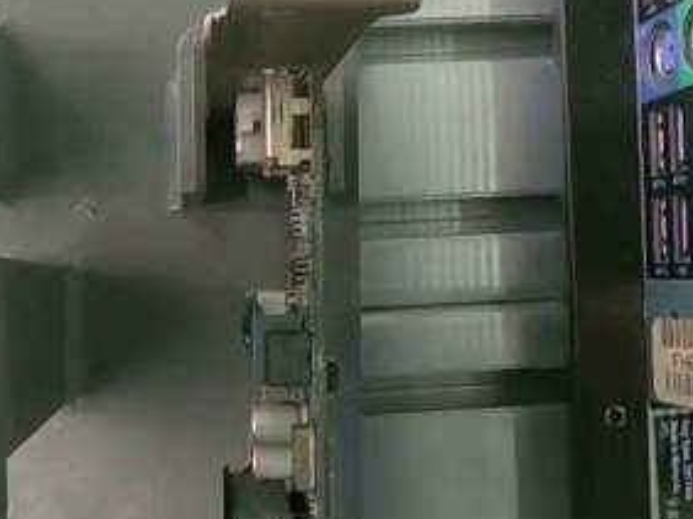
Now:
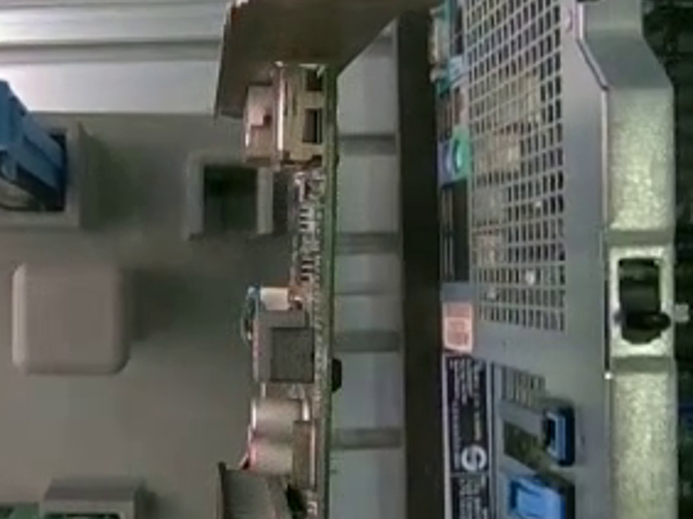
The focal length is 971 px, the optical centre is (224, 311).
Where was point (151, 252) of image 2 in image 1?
[107, 236]
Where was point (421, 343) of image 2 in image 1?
[608, 392]
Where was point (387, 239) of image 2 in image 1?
[539, 207]
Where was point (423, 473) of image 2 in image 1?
out of view
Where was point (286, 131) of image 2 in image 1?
moved
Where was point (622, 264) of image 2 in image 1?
out of view
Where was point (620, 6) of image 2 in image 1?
out of view
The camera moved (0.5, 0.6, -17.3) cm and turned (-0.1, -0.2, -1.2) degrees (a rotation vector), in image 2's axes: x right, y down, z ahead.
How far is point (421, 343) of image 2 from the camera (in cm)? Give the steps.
Match in image 1: (608, 392)
Lens distortion: small
Without the rotation = (608, 392) rotated by (0.1, 0.2, 1.2) degrees = (610, 398)
Parallax in x = 610 - 421 = 189 px
Pixels from centre = 610 - 224 = 386 px
Depth = (focal length · move right - pixels from centre · move ahead) / parallax = (971 · 0.5 - 386 · (-17.3)) / 189 = (485.5 - (-6677.8)) / 189 = 7163.3 / 189 = 37.9 cm
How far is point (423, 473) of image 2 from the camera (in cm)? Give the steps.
Match in image 1: out of view, so can't triangulate
Estimated depth ≈ 38.2 cm
